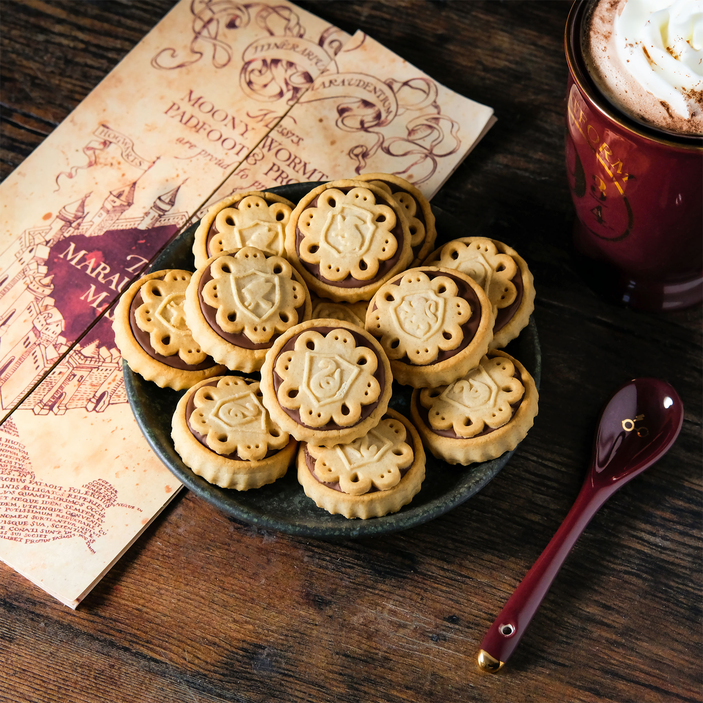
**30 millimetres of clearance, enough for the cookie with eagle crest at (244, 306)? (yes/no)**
No

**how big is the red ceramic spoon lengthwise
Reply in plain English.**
147 millimetres.

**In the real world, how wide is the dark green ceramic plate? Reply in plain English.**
152 millimetres wide.

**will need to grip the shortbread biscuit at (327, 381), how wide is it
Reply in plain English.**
I'd estimate 50 millimetres.

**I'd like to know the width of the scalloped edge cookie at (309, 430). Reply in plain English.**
Looks like 51 millimetres.

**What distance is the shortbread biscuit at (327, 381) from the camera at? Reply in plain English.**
Looks like 427 millimetres.

